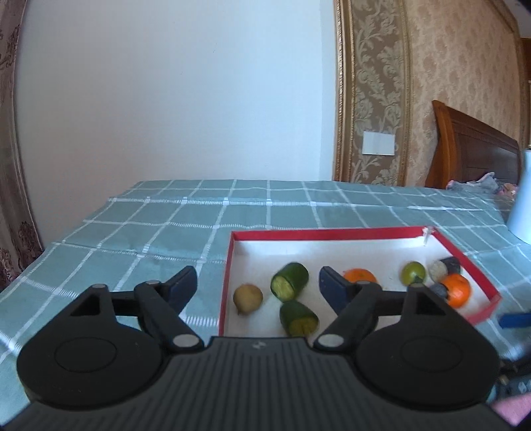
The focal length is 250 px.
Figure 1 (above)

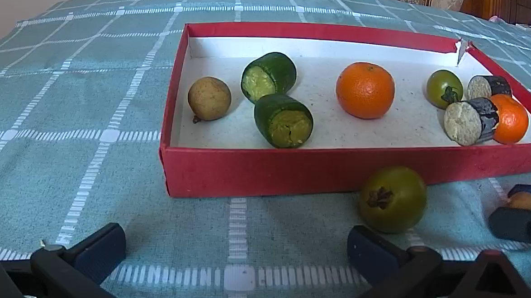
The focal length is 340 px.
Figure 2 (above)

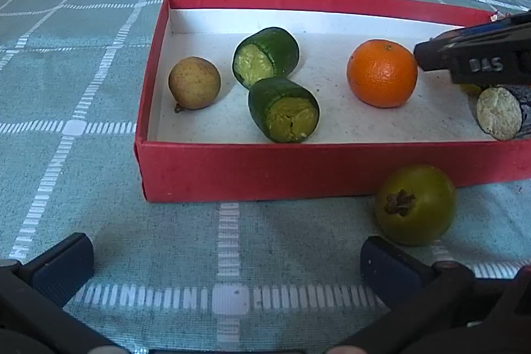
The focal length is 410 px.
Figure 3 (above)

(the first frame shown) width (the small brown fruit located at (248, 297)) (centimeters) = 3
